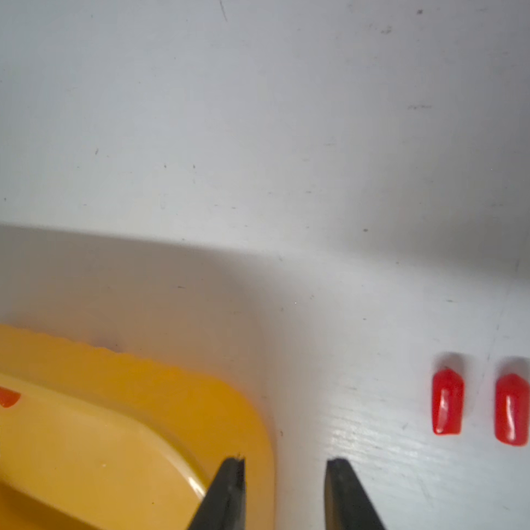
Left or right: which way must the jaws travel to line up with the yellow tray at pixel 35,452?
Left.
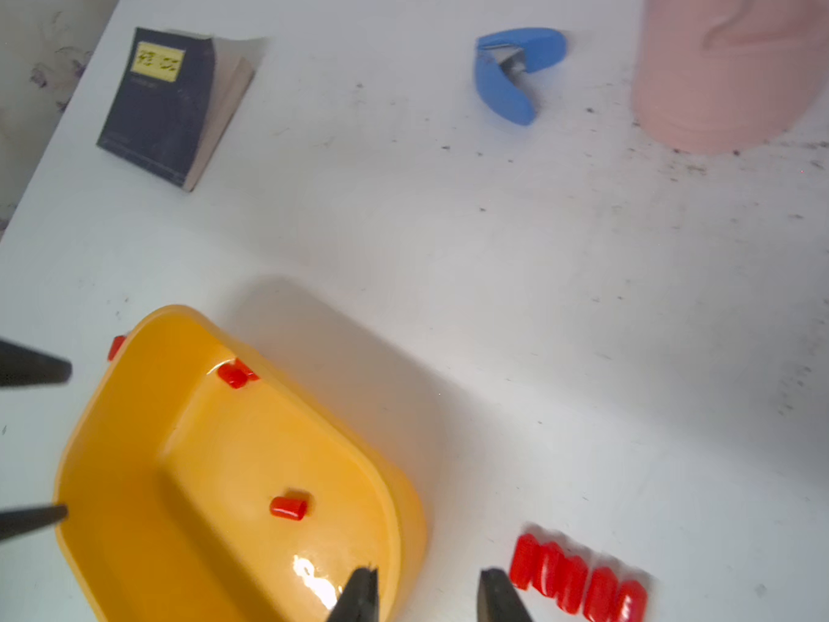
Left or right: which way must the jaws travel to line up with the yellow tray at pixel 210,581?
Left.
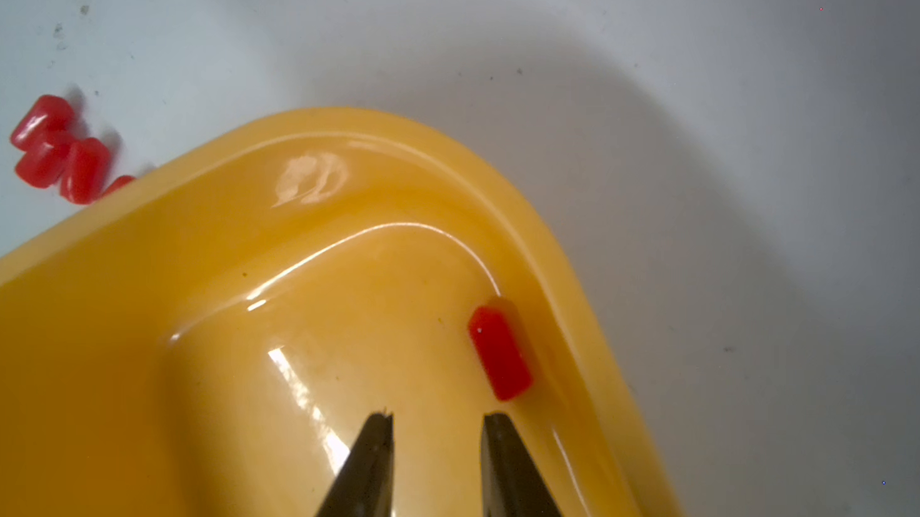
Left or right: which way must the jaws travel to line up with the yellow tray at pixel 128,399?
Left.
